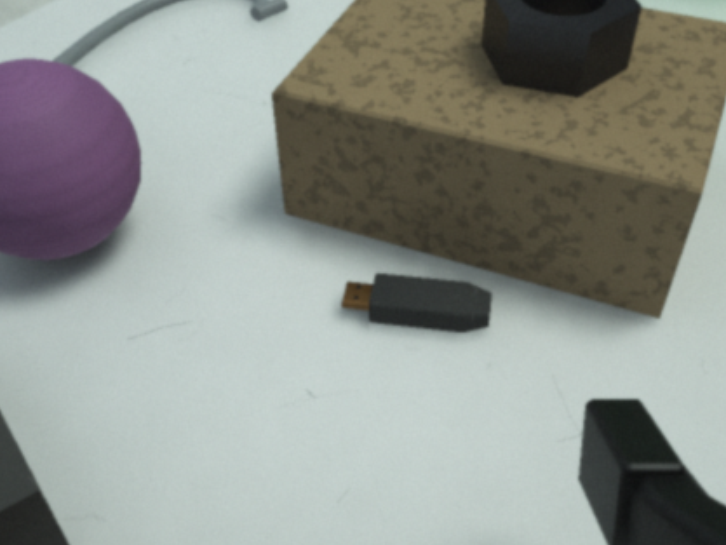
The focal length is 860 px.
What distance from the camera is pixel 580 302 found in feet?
0.70

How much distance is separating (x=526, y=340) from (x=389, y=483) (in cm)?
5.1

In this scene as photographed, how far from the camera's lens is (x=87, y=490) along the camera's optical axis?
0.18 m

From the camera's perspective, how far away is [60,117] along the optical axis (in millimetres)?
198

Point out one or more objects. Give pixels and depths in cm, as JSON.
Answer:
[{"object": "ball", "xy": [35, 159], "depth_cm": 19.5}, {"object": "plug", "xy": [420, 302], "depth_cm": 20.6}, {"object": "box", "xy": [500, 154], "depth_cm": 19.6}, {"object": "nut", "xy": [559, 40], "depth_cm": 19.8}]

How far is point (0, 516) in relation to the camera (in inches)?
5.86

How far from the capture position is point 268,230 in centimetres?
23.6

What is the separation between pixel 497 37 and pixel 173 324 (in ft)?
0.34

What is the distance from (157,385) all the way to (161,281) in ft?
0.11

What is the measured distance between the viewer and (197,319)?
0.21m

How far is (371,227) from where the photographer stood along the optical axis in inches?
9.01

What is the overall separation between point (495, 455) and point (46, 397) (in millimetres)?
102

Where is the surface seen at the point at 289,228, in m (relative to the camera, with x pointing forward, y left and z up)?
(0.236, 0.020, 0.012)

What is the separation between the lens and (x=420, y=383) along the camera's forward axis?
198mm

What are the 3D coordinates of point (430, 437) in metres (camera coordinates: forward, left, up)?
(0.187, -0.015, -0.036)
